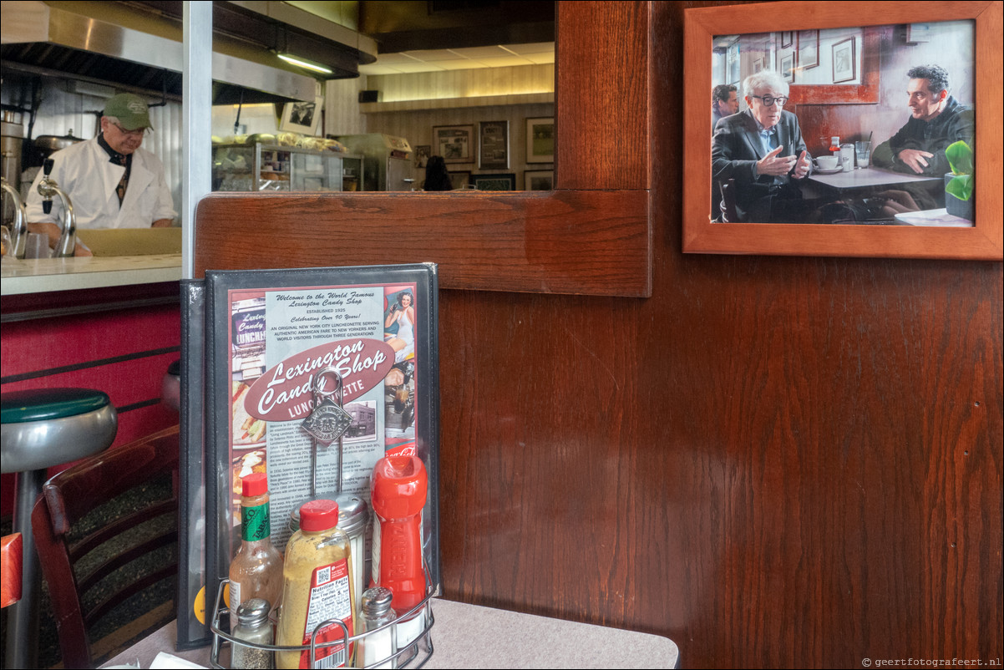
Straight-line distance, the spot at pixel 303,570 to the menu in plastic cover located at 311,370 (metres)? -> Approx. 0.199 m
In three-dimensional space, how far apart are the spot at pixel 715,513 and the spot at pixel 636,449 (metres)? -> Approx. 0.099 m
Who's farther from the camera here, the spot at pixel 720,327 or the spot at pixel 303,570? -> The spot at pixel 720,327
From where this photo was taken, how far away is the menu in plastic cover (metres)? -> Approx. 0.976 m
Let me know whether the spot at pixel 636,449 is farther from the camera than 3 m. -> No
How far away does the spot at pixel 715,513 sit from the point where this was shot (metres)? -> Approx. 1.019 m
